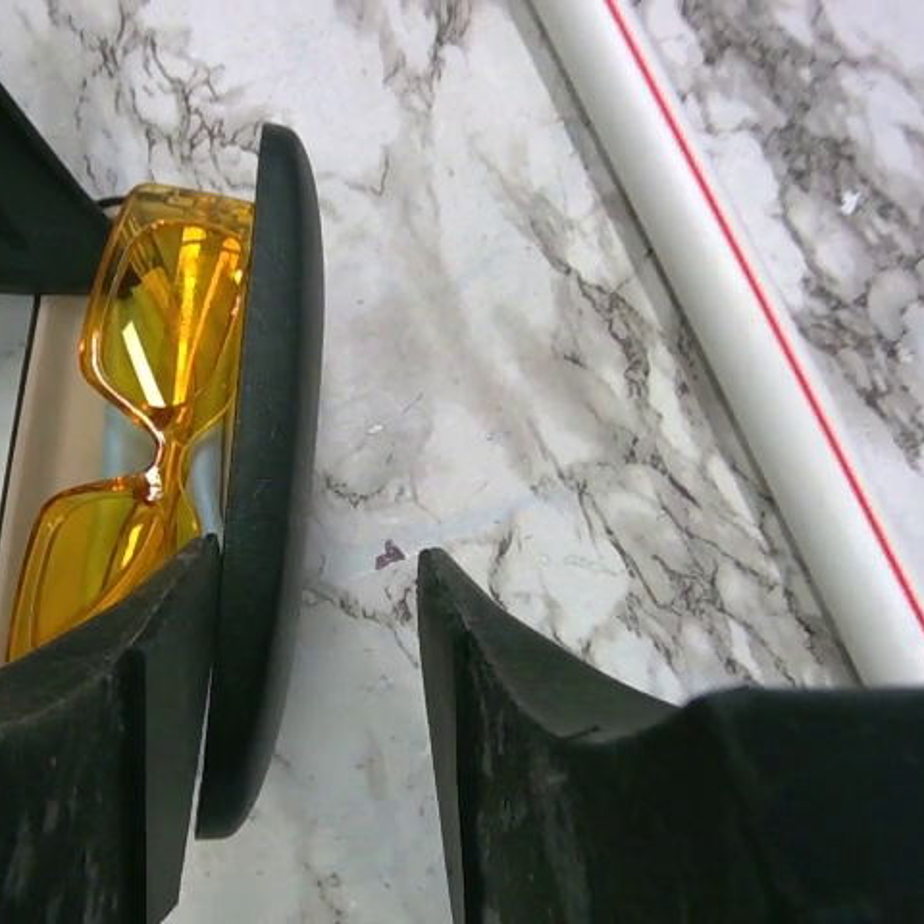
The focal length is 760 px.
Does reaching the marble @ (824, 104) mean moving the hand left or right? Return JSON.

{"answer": "right"}

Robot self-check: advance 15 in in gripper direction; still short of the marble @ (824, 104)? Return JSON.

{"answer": false}

